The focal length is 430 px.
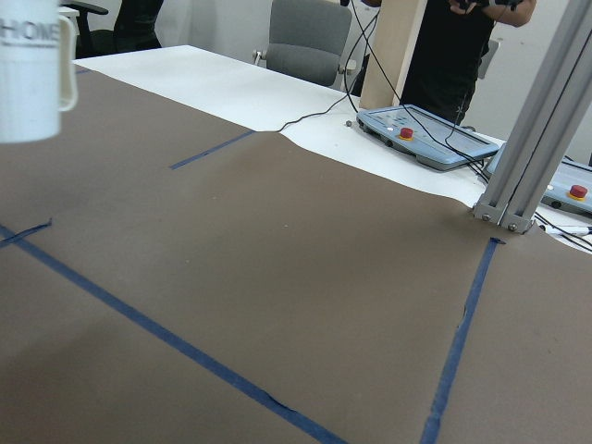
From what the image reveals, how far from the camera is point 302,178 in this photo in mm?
602

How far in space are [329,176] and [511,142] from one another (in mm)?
236

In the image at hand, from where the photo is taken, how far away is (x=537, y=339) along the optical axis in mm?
393

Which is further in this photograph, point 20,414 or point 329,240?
point 329,240

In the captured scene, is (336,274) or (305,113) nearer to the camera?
(336,274)

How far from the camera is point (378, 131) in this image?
1.004m

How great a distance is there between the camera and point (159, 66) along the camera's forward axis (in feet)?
4.216

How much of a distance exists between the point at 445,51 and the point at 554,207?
0.734 m

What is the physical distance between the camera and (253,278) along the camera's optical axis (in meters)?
0.412

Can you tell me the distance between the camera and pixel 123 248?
423 millimetres

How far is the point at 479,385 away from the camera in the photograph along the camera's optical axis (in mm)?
341

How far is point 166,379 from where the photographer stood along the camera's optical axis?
0.308m

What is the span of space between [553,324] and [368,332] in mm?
191

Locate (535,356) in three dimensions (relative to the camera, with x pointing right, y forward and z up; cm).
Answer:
(20.9, 37.5, -11.9)

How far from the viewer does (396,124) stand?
104.2 centimetres

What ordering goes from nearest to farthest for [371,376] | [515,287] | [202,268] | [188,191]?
[371,376] < [202,268] < [515,287] < [188,191]

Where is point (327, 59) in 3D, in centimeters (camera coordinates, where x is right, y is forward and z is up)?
(16.2, 225.7, 85.0)

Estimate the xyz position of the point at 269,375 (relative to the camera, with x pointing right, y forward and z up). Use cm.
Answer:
(-2.1, 32.3, -11.7)

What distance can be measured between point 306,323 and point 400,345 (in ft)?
0.268

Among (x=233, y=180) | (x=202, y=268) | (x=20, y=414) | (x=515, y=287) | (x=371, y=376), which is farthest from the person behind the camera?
(x=233, y=180)

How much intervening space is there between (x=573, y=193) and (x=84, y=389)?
890 millimetres

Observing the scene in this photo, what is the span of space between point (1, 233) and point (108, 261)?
0.375 ft
